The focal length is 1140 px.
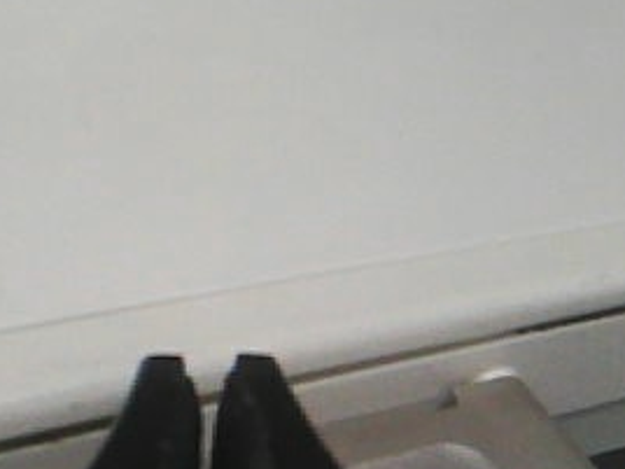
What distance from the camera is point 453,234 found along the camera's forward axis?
0.605ft

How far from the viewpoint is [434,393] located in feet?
0.580

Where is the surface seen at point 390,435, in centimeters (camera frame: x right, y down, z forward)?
(1.1, 2.8, 16.7)

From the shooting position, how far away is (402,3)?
0.257 metres

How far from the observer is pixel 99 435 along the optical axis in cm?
14.8

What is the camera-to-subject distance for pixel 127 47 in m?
0.214

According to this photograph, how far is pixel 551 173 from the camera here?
206 millimetres

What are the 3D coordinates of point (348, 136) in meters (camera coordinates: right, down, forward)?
(0.006, -0.017, 0.202)

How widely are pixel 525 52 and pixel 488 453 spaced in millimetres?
106

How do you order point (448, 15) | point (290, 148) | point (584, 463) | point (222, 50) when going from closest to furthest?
point (584, 463)
point (290, 148)
point (222, 50)
point (448, 15)

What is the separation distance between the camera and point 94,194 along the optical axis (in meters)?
0.173

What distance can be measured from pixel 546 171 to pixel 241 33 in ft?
0.218

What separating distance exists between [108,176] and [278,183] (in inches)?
1.10

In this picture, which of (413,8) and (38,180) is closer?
(38,180)

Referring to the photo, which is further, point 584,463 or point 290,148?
point 290,148

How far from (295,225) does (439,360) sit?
29 millimetres

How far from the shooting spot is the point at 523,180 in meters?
0.202

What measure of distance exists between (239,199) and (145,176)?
0.60 inches

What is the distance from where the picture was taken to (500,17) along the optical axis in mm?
259

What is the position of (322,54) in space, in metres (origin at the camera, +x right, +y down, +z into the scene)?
(0.002, -0.036, 0.227)

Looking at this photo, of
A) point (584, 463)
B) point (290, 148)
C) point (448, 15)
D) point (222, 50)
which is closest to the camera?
point (584, 463)

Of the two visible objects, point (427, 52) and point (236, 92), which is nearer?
point (236, 92)

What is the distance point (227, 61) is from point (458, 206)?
56mm
